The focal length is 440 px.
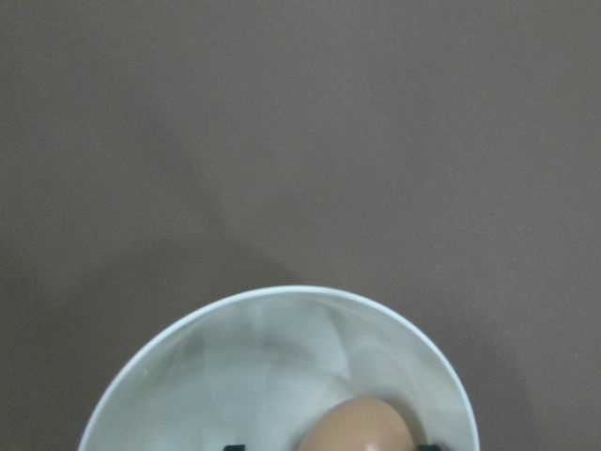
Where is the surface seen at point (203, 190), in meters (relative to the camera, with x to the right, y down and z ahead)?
(-0.036, -0.014, 0.163)

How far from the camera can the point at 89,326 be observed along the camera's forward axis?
6.24 inches

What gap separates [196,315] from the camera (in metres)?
0.154

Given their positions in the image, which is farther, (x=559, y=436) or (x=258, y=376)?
(x=559, y=436)

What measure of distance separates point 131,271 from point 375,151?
10.3 cm

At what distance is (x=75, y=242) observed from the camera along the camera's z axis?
15.7cm

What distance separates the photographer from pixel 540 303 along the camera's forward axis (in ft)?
0.610

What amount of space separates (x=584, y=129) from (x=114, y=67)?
0.626ft

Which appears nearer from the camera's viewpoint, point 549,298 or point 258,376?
point 258,376

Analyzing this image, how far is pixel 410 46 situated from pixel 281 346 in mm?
127

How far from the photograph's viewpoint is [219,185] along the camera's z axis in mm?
164

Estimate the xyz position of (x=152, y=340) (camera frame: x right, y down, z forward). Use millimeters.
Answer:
(-52, 39, 153)

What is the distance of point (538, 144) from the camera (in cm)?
18.3

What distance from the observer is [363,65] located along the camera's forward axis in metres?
0.170

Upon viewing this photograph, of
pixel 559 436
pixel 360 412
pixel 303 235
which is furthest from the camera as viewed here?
pixel 559 436

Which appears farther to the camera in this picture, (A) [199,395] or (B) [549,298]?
(B) [549,298]

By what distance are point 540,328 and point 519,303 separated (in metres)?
0.015

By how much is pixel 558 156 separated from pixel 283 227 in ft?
0.396

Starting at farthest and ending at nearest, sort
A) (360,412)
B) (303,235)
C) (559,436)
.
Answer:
1. (559,436)
2. (303,235)
3. (360,412)

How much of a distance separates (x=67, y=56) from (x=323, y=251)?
116 millimetres

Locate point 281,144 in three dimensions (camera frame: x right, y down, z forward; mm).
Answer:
(-8, -32, 166)

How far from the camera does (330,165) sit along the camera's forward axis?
17.0cm

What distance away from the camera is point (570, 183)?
0.186 m
